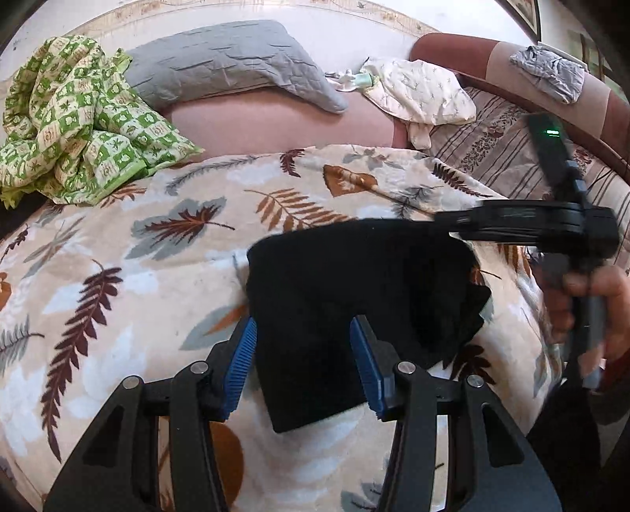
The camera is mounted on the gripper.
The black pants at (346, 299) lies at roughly 18 cm from the camera.
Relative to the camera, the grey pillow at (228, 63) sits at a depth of 39 cm.
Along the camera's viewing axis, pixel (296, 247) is 21 cm out.
